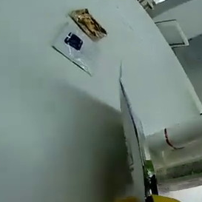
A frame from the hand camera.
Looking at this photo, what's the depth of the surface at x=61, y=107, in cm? ~13.6 cm
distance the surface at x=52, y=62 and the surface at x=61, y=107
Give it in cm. ~4.8 cm
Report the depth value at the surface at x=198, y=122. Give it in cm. ~16.7 cm
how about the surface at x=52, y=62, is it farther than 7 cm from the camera Yes
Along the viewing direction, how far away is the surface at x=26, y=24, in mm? ~139 mm
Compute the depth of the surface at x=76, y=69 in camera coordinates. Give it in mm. ~172 mm
